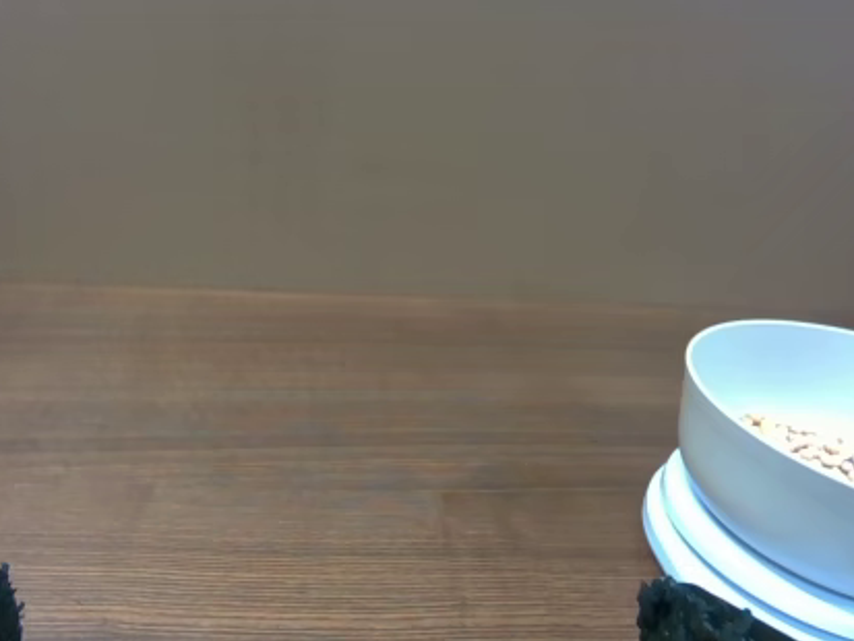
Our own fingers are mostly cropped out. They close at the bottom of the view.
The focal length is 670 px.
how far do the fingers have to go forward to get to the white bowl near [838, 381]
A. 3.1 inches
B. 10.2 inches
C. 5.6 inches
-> B. 10.2 inches
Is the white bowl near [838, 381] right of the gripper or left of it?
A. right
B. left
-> A. right
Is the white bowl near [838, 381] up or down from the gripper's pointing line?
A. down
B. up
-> A. down
